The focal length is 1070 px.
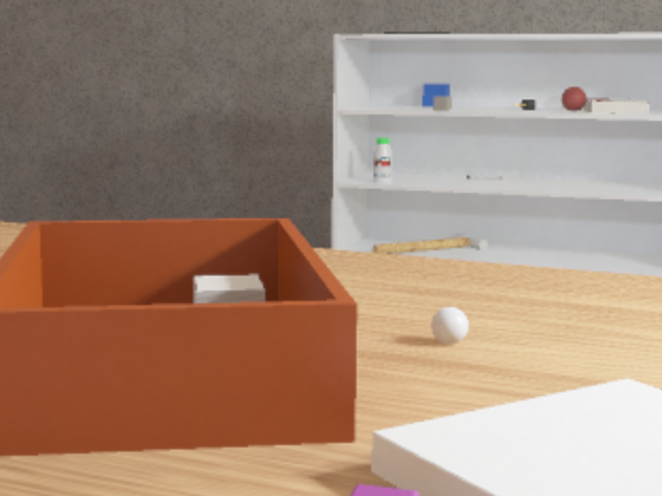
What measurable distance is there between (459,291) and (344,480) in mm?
438

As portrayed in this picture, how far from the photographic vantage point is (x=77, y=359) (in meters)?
0.53

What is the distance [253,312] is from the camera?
21.43 inches

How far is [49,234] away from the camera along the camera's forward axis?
0.81 m

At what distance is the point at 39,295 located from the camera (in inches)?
31.29

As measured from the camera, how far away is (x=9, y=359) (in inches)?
20.81

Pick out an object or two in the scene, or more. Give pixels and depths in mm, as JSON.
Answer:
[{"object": "box", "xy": [614, 480], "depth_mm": 465}]

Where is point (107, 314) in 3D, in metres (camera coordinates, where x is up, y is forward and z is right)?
(-0.034, 0.533, -0.112)

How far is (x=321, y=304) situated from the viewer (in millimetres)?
550

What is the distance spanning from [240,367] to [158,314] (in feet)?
0.17

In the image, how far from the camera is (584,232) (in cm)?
268.6

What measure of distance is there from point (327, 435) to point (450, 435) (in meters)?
0.08

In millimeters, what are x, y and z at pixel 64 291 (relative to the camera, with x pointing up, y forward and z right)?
(-34, 817, -205)

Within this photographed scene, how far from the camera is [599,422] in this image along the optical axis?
53.7 cm
